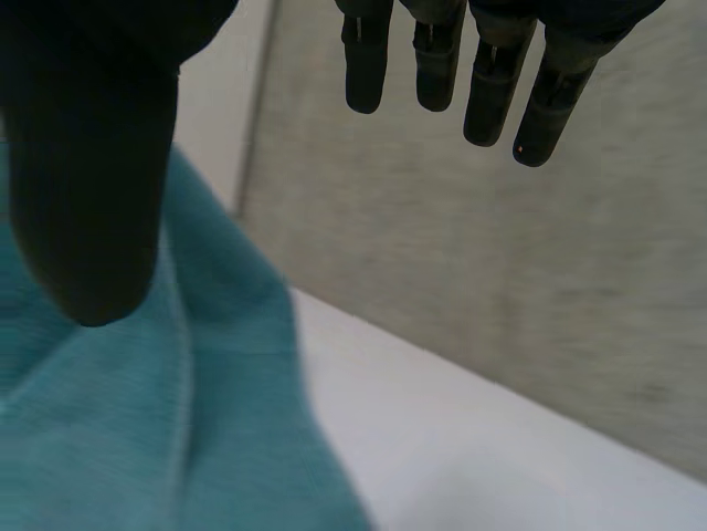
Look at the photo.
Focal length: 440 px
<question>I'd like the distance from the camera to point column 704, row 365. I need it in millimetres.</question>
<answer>Close to 464 mm.</answer>
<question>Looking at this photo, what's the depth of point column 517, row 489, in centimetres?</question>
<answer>Roughly 40.5 cm.</answer>
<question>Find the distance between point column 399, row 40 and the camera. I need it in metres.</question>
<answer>About 0.685 m.</answer>
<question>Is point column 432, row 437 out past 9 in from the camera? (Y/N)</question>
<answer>Y</answer>
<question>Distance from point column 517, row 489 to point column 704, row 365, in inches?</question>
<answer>About 10.0 in.</answer>
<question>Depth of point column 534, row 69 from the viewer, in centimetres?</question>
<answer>Somewhere near 56.1 cm.</answer>
